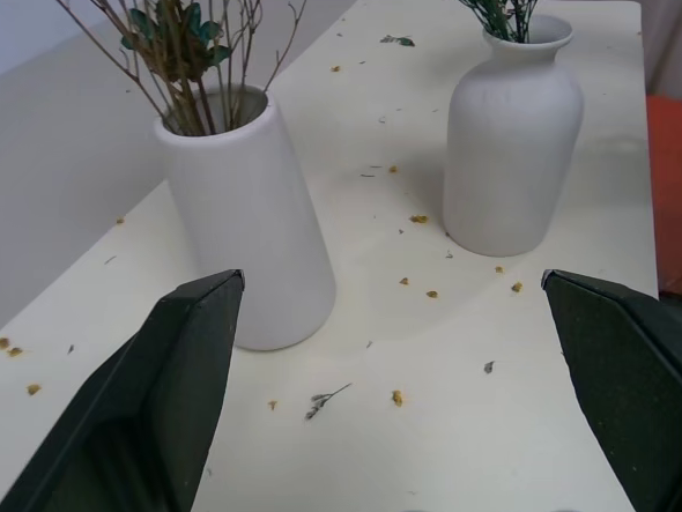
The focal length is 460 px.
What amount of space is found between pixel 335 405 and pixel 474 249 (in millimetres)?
142

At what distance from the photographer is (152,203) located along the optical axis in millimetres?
382

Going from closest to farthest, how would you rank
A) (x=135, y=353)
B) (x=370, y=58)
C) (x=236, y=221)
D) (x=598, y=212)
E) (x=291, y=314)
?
(x=135, y=353), (x=236, y=221), (x=291, y=314), (x=598, y=212), (x=370, y=58)

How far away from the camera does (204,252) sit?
22.6 cm

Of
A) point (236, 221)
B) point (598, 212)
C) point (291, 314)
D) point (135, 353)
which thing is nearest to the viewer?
point (135, 353)

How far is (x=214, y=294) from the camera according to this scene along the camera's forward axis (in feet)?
0.279

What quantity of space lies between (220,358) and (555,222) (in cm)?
30.3

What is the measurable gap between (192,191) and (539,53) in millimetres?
185

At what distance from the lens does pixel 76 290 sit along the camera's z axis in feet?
1.058

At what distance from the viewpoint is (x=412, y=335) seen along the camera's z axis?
0.276 meters

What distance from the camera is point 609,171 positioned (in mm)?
361

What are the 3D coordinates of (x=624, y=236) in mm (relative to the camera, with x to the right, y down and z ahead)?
(197, -14, 311)

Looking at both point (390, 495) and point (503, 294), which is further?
point (503, 294)

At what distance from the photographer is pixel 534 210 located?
0.927 ft

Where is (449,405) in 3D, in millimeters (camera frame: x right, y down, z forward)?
(58, 80, 243)

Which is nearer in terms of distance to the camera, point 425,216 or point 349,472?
point 349,472

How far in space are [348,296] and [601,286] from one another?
0.223m

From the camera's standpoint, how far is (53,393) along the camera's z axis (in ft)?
0.887

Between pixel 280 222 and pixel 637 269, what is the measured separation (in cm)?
23.3

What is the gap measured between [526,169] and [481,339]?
0.103 metres

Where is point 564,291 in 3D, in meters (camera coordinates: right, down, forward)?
(0.046, 0.007, 0.094)

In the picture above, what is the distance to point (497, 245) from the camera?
0.301m

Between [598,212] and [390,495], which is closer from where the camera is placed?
[390,495]
